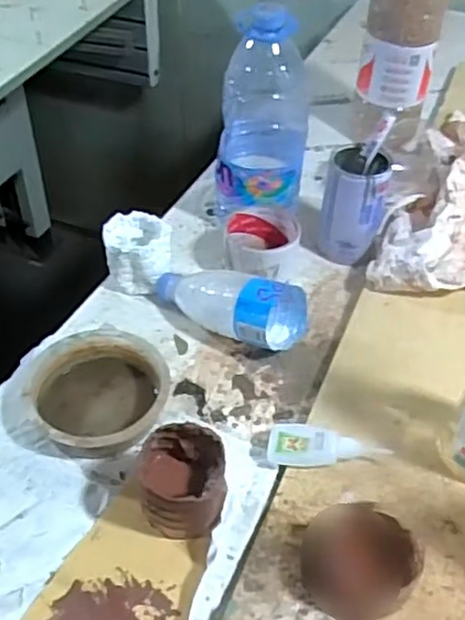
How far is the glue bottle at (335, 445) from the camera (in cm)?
54.6
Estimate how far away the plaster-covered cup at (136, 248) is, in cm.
71.2
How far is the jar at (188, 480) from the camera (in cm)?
51.1
